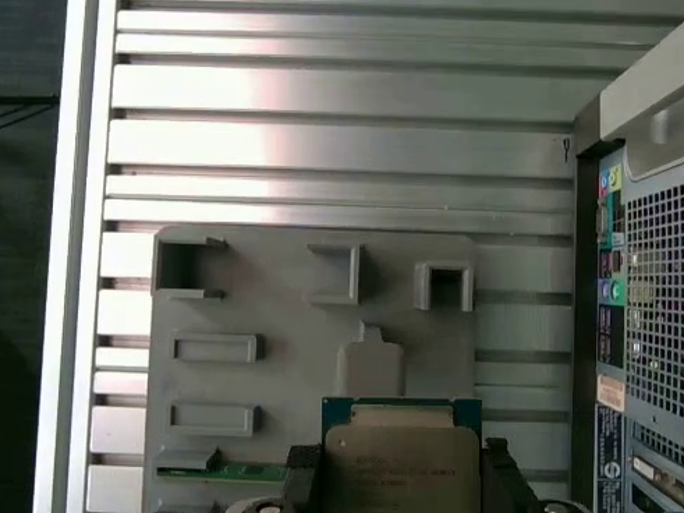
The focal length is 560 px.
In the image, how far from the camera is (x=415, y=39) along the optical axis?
0.38 m

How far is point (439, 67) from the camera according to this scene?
0.38 meters

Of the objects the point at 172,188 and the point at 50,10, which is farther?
the point at 50,10

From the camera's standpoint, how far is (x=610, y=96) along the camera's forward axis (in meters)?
0.30

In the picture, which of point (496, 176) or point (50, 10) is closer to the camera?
point (496, 176)

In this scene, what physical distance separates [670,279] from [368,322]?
178mm

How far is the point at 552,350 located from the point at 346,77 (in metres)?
0.23

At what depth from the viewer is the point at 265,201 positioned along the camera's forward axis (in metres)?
0.38

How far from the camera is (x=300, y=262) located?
36.8 centimetres

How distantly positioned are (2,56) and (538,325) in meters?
1.40

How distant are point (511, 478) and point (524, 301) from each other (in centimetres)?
25.0

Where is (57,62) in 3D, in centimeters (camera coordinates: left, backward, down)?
(65.0, -128.2, -44.6)

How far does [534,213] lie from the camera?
368 millimetres

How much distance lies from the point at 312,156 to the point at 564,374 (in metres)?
0.22

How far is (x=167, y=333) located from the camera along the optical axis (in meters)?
0.37

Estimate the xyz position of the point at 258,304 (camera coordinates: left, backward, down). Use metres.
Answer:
(0.055, -0.368, 0.032)

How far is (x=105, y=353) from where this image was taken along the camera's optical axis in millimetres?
380

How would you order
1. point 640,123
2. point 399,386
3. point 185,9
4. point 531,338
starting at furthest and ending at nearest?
point 185,9
point 531,338
point 640,123
point 399,386

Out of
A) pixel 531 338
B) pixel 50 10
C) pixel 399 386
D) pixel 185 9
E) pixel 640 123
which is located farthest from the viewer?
pixel 50 10

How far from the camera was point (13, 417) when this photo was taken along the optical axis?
1.23 metres

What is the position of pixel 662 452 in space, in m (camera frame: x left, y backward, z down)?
(-0.169, -0.282, 0.103)

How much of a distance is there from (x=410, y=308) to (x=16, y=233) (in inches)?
46.55
